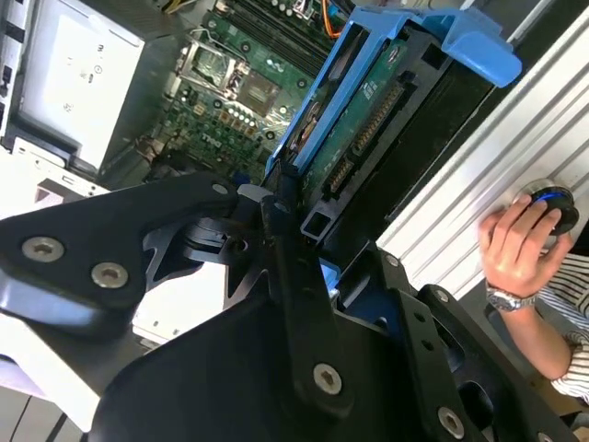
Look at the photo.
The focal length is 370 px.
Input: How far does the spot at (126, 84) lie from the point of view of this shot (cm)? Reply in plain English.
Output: Relative to the camera, the spot at (126, 84) sits at a depth of 30.1 cm.
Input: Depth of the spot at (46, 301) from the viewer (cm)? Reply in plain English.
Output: Relative to the camera, the spot at (46, 301) sits at a depth of 6.3 cm.
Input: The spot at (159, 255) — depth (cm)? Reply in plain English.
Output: In this image, the depth of the spot at (159, 255) is roughly 9.9 cm.
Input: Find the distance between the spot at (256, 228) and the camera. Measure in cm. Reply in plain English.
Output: The distance between the lens and the spot at (256, 228) is 11.8 cm.
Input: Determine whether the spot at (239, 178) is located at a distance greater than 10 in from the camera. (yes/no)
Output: yes
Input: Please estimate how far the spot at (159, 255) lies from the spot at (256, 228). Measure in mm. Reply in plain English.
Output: The real-world distance between the spot at (159, 255) and the spot at (256, 228) is approximately 32 mm.
